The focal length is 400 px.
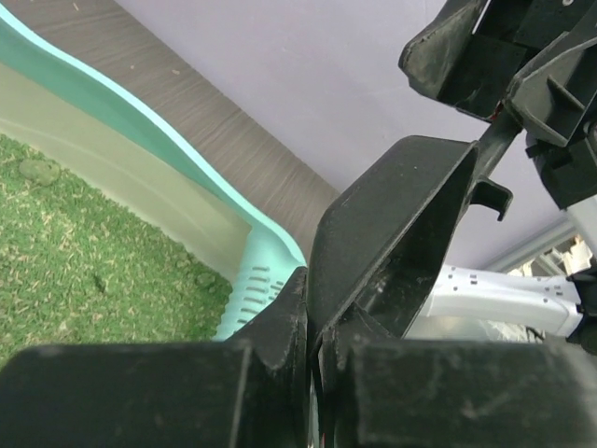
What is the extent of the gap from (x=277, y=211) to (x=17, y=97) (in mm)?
363

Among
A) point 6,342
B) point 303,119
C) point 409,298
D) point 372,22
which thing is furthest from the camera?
point 303,119

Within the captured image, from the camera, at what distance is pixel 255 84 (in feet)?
2.48

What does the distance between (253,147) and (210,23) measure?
228mm

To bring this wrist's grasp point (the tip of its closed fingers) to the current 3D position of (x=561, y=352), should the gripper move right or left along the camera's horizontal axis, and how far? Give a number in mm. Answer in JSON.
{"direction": "right", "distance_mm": 16}

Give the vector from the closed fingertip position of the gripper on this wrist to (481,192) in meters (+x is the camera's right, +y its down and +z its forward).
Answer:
(0.082, -0.034, 0.038)

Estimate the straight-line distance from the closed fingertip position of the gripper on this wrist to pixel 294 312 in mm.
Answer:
53

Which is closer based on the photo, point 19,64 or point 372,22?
point 19,64

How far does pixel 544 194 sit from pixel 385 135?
1.013ft

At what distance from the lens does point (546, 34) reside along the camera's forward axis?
242mm

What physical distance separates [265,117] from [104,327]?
50.9 cm

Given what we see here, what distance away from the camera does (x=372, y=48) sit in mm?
660

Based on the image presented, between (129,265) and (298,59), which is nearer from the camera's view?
(129,265)

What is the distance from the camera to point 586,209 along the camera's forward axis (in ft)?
1.21

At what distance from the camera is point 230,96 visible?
0.78 metres

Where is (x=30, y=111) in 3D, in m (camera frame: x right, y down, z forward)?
(-0.282, -0.118, 0.438)

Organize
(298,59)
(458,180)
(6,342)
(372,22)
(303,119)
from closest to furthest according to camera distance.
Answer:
(458,180)
(6,342)
(372,22)
(298,59)
(303,119)

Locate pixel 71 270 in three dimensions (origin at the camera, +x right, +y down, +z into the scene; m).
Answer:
(-0.225, 0.046, 0.410)

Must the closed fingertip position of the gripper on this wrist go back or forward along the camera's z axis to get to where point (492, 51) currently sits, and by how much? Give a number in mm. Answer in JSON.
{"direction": "forward", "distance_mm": 111}

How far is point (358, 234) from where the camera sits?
4.26 inches

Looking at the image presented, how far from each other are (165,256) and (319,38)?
44.4 centimetres

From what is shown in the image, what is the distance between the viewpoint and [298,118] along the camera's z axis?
0.77 metres

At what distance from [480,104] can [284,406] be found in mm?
269

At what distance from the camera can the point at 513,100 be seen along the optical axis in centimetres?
18.5

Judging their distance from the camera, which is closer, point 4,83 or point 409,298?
point 409,298

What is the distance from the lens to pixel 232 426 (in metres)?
0.03

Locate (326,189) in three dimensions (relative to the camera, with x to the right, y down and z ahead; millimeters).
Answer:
(56, -68, 783)
